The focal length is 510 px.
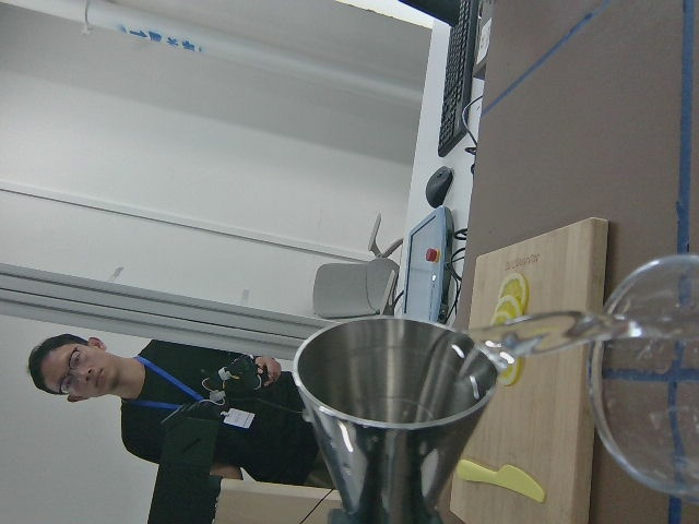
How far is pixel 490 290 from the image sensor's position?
63.2 centimetres

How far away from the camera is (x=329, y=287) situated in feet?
7.527

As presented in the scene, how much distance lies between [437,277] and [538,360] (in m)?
0.575

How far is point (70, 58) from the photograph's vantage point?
2600 mm

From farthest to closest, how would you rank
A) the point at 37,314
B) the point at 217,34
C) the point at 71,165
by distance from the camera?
the point at 71,165
the point at 217,34
the point at 37,314

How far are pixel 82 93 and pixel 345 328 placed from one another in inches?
114.09

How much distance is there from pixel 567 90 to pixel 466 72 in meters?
0.653

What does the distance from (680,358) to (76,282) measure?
642 millimetres

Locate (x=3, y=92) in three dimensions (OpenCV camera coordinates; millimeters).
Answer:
(-1728, -863, 2520)

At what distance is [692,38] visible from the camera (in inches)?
16.07

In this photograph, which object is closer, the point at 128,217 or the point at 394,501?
the point at 394,501

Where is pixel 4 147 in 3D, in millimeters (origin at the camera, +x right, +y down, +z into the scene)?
(-1695, -575, 2484)

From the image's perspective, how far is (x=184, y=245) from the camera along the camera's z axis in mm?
2563

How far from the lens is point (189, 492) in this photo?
3.917ft

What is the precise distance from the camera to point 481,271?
67.1cm

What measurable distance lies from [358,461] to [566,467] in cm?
35.2

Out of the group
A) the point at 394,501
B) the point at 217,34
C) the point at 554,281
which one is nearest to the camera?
the point at 394,501

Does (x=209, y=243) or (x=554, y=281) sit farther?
(x=209, y=243)

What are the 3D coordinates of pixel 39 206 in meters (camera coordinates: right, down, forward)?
(-1.512, -0.283, 2.471)

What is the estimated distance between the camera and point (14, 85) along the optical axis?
8.316 ft

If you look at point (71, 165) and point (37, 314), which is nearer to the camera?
point (37, 314)

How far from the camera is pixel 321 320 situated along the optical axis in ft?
2.251

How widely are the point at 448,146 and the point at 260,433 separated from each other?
1.063 m
